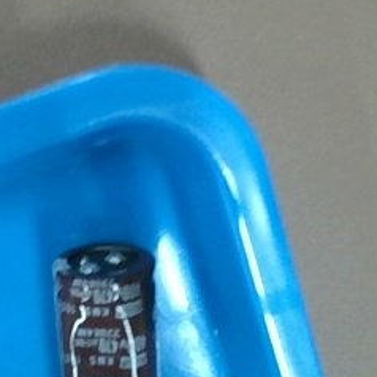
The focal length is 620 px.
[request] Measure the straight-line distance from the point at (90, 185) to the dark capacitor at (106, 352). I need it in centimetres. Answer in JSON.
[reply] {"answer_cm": 5}
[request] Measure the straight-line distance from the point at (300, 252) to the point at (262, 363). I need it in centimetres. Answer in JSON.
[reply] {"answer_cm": 4}
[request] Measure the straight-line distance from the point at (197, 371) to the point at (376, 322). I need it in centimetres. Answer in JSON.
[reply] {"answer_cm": 6}
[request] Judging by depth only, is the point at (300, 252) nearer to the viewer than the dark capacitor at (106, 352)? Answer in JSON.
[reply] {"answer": false}
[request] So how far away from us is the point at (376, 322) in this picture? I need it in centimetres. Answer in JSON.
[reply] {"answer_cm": 22}
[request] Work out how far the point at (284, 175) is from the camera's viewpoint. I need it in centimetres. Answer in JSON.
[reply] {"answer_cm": 20}
